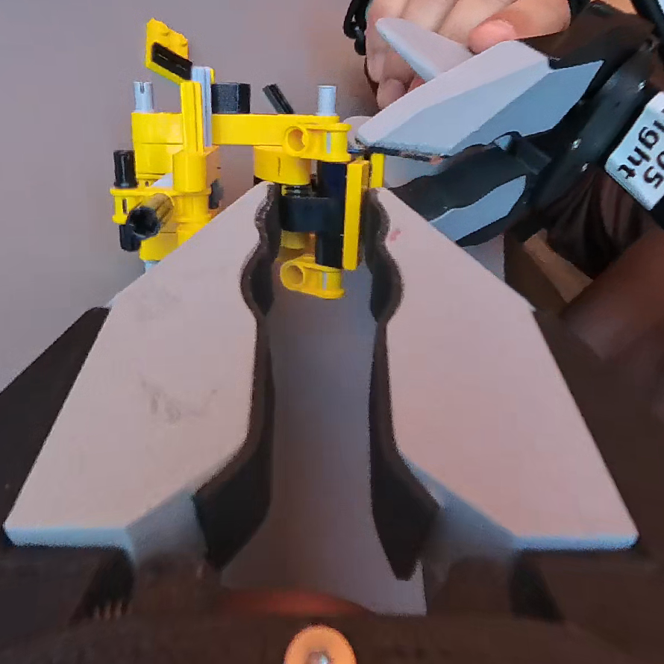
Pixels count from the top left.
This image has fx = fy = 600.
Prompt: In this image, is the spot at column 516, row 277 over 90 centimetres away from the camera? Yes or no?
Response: no

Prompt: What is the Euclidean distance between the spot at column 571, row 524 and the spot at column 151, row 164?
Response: 11.3 centimetres

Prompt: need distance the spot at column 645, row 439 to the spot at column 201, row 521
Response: 5.4 centimetres

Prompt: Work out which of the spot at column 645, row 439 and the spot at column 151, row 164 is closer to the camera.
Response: the spot at column 645, row 439

